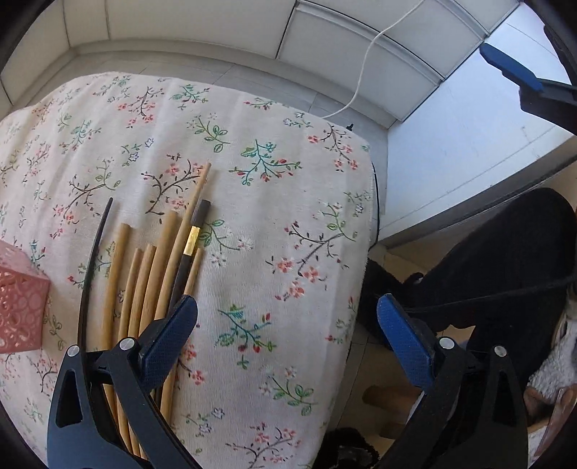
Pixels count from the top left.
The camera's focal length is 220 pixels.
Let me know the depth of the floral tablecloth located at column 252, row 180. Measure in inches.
It's about 6.6 inches away.
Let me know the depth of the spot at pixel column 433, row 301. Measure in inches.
It's about 10.8 inches away.
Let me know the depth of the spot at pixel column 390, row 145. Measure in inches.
It's about 24.1 inches away.
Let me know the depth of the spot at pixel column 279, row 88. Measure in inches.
It's about 22.8 inches away.
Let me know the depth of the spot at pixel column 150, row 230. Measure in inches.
It's about 5.3 inches away.
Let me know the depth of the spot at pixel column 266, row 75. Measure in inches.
It's about 23.1 inches away.
